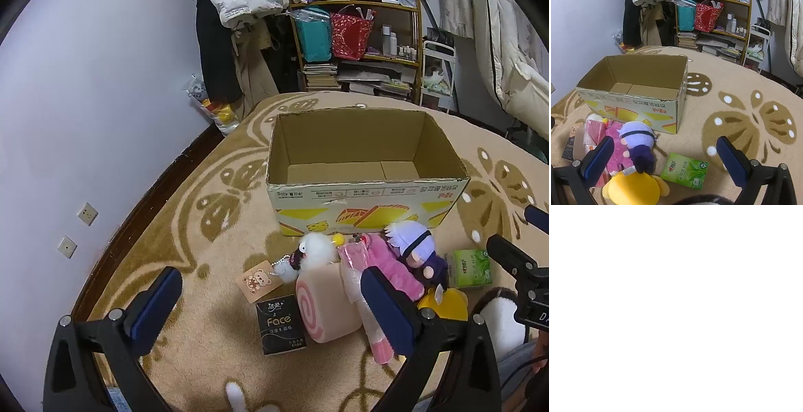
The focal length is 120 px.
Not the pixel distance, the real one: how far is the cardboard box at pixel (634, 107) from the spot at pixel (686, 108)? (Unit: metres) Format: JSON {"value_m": 0.142}
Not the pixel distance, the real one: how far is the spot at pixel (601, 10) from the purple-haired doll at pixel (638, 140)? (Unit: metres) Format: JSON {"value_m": 1.320}
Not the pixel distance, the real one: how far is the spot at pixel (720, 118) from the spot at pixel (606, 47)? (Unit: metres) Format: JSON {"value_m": 1.314}
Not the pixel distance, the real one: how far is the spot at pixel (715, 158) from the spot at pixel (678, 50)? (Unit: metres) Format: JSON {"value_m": 0.523}
